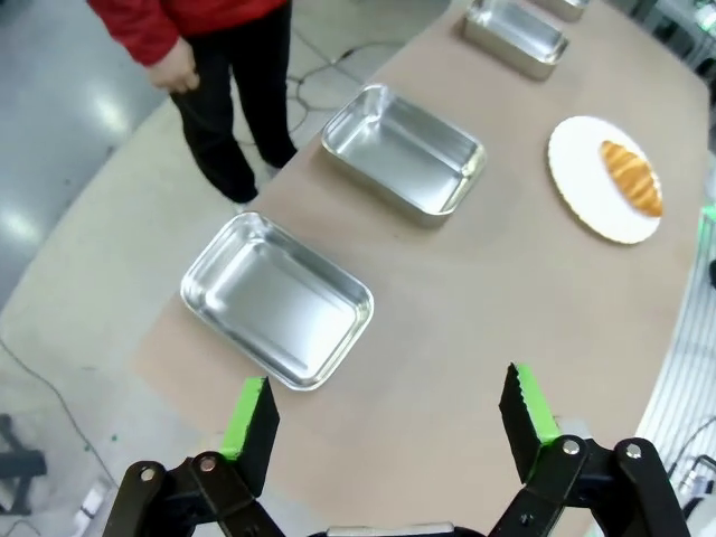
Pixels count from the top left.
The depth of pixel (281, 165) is 146.0 cm.
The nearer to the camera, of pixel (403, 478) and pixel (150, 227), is pixel (403, 478).
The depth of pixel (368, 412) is 42.8 cm.
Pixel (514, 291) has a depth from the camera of 47.9 cm.
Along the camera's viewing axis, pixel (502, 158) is 53.7 cm out.
